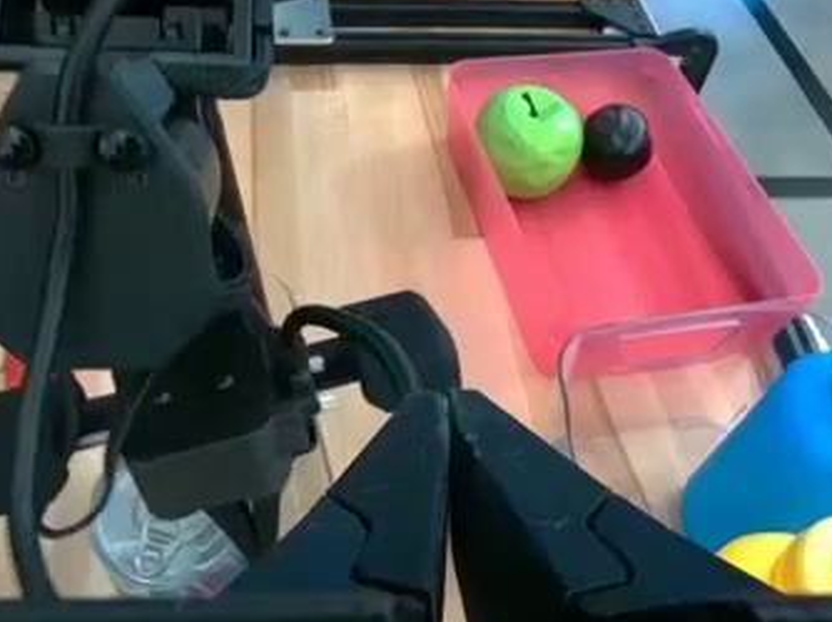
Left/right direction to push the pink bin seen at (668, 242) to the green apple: left.
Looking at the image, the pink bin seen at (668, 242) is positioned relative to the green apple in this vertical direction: down.
